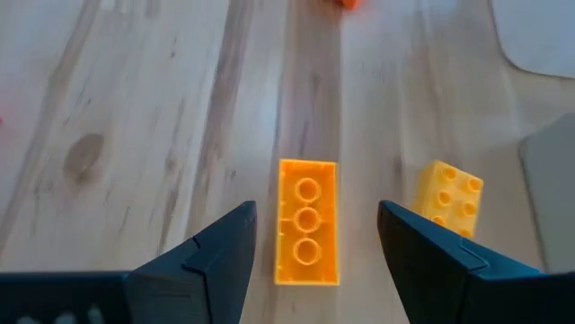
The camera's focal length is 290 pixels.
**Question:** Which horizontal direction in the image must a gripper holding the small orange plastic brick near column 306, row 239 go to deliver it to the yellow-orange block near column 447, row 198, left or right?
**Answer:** Right.

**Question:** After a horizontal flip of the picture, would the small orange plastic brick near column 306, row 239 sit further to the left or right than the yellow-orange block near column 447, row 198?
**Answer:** Right.

